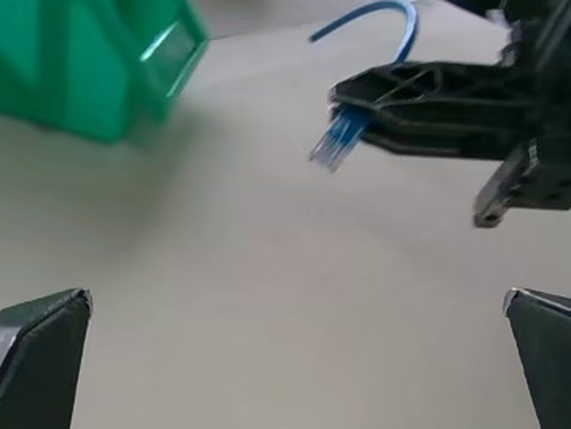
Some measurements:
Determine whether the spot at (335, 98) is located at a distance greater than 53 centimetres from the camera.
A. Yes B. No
B.
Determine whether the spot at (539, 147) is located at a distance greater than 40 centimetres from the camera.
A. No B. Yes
A.
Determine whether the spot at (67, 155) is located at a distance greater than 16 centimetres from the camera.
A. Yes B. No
A.
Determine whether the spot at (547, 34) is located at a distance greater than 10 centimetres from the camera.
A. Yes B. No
A.
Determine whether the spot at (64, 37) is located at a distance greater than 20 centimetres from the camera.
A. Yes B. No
A.
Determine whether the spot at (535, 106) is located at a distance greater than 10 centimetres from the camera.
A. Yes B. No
A.
